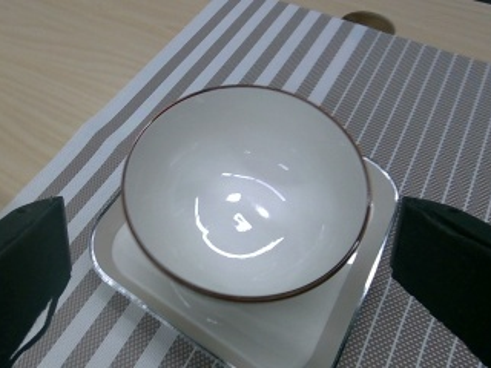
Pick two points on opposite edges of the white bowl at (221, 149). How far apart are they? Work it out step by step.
Actual size ≈ 11.1 cm
Edge pixels: (123, 193), (369, 193)
Apparent size = 369 - 123 = 246 px
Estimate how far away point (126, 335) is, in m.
0.187
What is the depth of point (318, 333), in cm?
17.9
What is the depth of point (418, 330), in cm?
17.9
